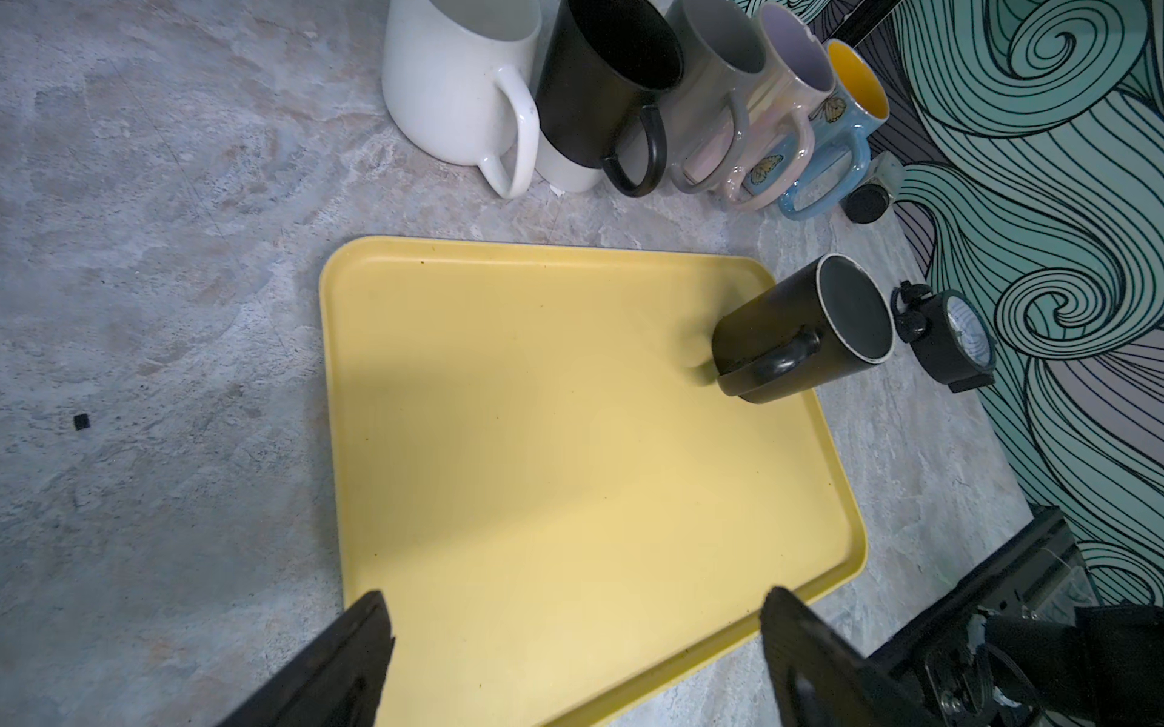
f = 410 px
Sweeping a ruler's edge bottom-to-top across the picture, which object does it meet first, the black mug @ (810, 331) or the blue mug @ (850, 114)?
the black mug
If a tape measure were stretched from the white mug @ (458, 46) to the black mug @ (810, 331), which way would it unroll in the image, right or left?
right
If the white mug @ (458, 46) started tipping sideways toward the black mug @ (810, 331), which side of the white mug @ (458, 46), left or right as the camera sees it, would need a brace?
right
After a quarter turn clockwise of the image, which of the black mug @ (810, 331) or the blue mug @ (850, 114) lies closer to the right edge?
the blue mug
Which of the blue mug @ (850, 114) or the white mug @ (458, 46) could the wrist camera touch with a longer straight move?
the blue mug
